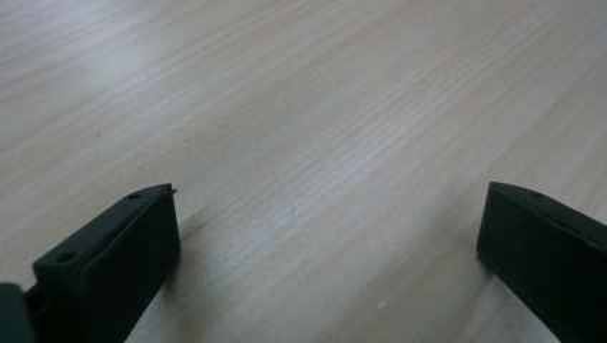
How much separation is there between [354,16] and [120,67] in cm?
11.0

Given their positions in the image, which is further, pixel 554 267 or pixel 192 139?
pixel 192 139

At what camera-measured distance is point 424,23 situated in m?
0.15

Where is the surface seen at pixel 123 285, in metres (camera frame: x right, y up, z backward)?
(-0.037, -0.023, -0.064)

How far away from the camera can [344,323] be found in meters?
0.09

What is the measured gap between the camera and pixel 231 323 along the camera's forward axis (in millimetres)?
93

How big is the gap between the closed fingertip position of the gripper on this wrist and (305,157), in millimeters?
16

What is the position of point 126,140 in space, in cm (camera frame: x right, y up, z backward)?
(-6.9, 1.2, -12.0)

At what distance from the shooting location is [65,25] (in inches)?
5.77

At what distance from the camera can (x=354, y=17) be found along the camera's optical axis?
0.15 m

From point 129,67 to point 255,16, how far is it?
63 millimetres

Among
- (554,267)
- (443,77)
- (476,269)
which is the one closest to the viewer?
(554,267)

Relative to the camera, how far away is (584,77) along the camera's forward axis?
0.447 feet

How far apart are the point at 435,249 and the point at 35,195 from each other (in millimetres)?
141

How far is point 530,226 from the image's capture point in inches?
2.70

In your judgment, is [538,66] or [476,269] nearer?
[476,269]

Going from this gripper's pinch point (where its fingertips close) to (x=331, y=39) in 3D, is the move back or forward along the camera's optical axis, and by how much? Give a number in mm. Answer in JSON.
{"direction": "forward", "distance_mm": 31}

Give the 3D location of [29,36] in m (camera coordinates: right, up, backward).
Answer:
(-0.127, 0.063, -0.143)

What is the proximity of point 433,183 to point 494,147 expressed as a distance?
0.03m

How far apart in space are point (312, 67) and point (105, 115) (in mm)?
88

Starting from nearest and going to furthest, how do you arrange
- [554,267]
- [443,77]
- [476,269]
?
[554,267] → [476,269] → [443,77]

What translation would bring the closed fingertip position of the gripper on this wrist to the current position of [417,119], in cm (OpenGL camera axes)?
(3.6, 2.9, -1.2)

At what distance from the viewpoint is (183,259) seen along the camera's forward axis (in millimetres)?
101

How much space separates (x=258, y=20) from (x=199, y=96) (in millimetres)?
51

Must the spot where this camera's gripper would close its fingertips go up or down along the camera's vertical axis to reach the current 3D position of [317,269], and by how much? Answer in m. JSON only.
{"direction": "down", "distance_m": 0.024}

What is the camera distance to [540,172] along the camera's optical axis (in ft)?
0.38
